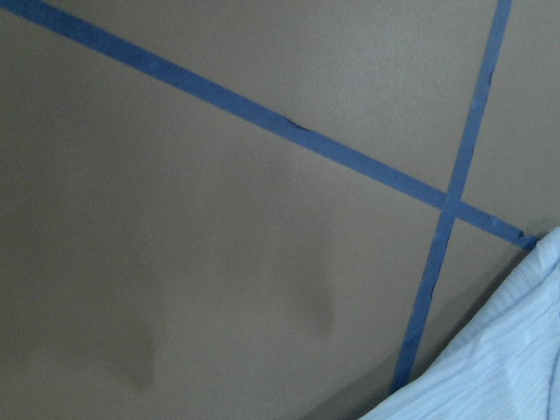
Prompt: I'm trying to tell which is farther from the camera, the spot at pixel (59, 369) or the spot at pixel (556, 324).
Response: My answer is the spot at pixel (556, 324).

Prompt: I'm trying to tell which is farther from the camera, the shirt seen at (507, 367) or the spot at pixel (84, 195).
Response: My answer is the shirt seen at (507, 367).

Prompt: I'm trying to tell which is farther from the camera, the spot at pixel (183, 75) or the spot at pixel (444, 144).
Response: My answer is the spot at pixel (444, 144).

